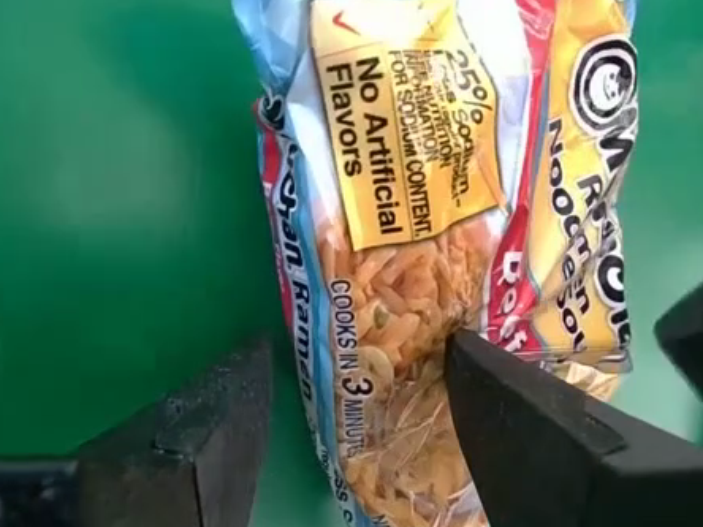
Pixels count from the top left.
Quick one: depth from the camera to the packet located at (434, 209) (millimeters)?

That's 90 millimeters.

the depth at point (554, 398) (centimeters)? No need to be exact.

Maybe 8 centimeters.

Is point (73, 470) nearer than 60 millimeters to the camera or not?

yep

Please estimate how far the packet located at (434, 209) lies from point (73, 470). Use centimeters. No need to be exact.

About 7 centimeters, straight-line.

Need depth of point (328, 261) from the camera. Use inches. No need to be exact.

That's 3 inches.

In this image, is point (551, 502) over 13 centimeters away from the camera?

nope

